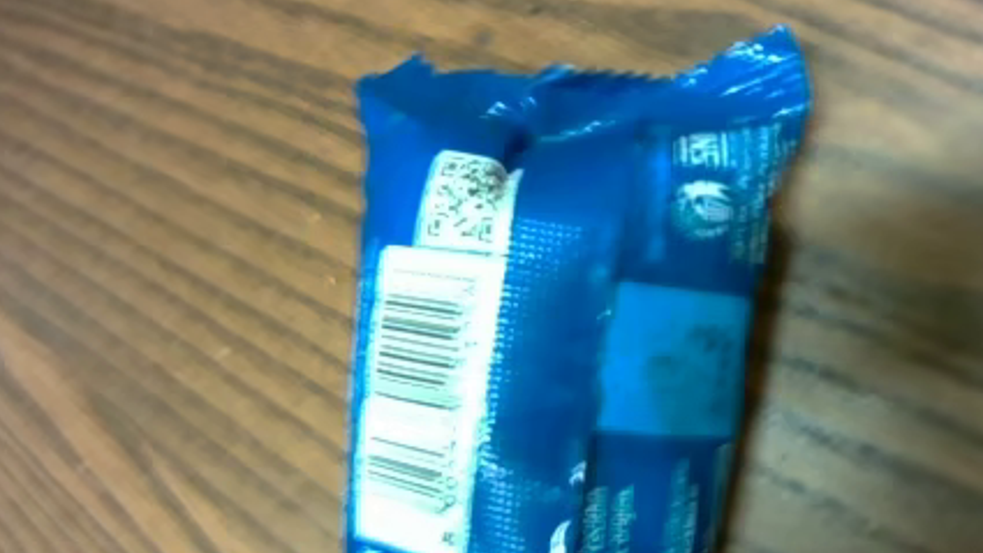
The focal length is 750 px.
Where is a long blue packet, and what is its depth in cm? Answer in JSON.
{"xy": [567, 183], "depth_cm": 8.4}
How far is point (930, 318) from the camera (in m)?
0.096
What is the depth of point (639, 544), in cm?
8.7
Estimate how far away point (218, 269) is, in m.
0.145
